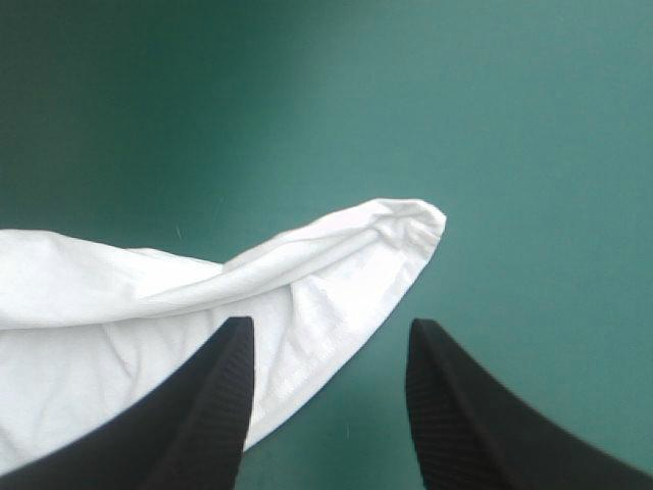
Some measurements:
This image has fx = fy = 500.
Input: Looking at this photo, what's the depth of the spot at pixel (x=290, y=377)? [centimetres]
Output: 30.6 cm
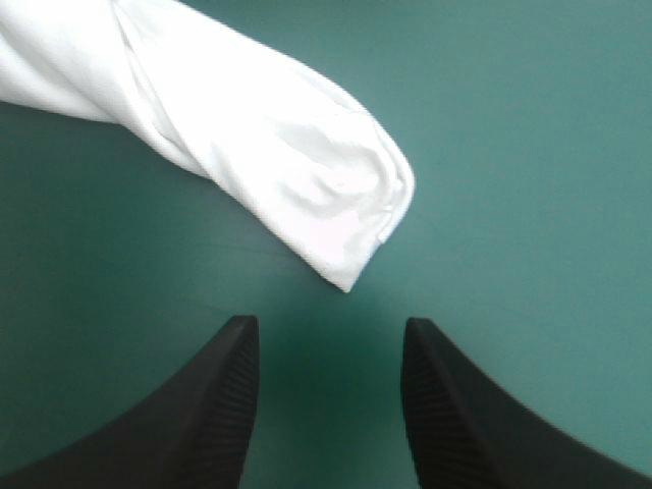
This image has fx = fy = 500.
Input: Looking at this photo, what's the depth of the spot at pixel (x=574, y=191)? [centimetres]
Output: 18.6 cm
